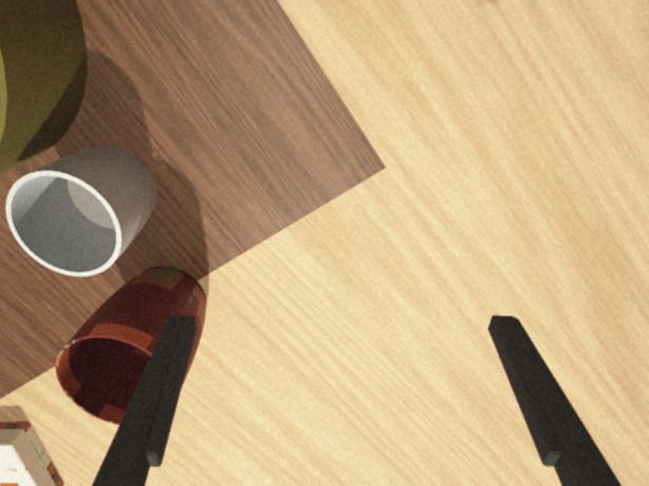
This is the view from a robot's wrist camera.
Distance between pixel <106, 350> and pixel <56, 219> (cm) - 7 centimetres
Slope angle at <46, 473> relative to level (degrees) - 90°
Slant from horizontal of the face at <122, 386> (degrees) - 88°
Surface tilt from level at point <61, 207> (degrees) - 85°
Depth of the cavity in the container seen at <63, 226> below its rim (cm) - 3 centimetres
